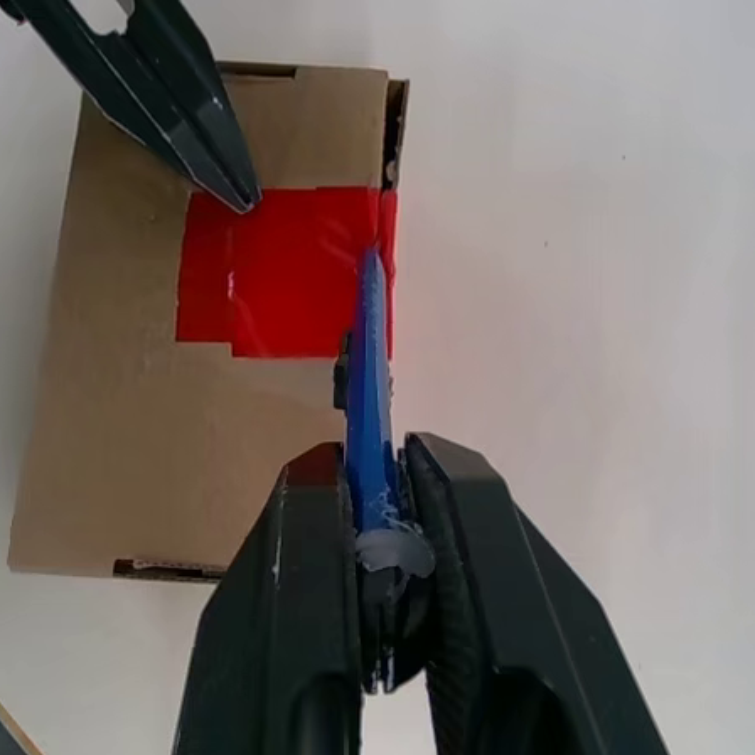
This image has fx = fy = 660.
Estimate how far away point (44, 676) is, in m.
0.22
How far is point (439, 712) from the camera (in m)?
0.07
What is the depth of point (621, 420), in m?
0.22
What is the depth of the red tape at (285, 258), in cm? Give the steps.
Physical span: about 4.5 cm
Edge pixels: (284, 355), (287, 188)
Span in the image = sqrt((287 - 284)^2 + (355 - 188)^2) = 167 px
Depth = focal length * physical span / span in the image = 660 * 4.5 / 167 = 17.8 cm
